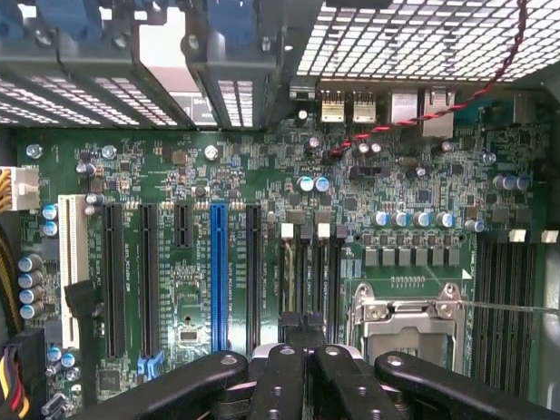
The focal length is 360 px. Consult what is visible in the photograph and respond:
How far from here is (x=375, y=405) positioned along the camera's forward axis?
0.077 m

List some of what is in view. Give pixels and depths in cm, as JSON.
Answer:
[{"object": "motherboard", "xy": [180, 292], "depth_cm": 21.2}, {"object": "processor socket", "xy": [406, 319], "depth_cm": 21.8}]

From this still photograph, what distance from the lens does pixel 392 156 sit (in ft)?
0.714

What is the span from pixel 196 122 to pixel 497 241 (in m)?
0.182

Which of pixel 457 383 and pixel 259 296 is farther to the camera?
pixel 259 296

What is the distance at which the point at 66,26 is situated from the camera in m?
0.091

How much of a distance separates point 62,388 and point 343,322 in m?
0.175

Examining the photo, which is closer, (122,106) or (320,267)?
(122,106)

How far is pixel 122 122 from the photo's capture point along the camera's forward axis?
0.188m

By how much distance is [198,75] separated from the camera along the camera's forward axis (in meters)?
0.112

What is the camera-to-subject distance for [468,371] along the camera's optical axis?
0.228 metres

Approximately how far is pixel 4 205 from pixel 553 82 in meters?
0.272

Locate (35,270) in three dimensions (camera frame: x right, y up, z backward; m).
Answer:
(-0.142, -0.035, -0.204)

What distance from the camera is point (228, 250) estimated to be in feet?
0.698

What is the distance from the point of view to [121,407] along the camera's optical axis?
0.252ft

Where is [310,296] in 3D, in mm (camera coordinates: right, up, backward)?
(19, -52, -216)

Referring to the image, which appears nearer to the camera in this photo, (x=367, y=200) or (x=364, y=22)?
(x=364, y=22)

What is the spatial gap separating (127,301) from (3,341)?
2.76 inches
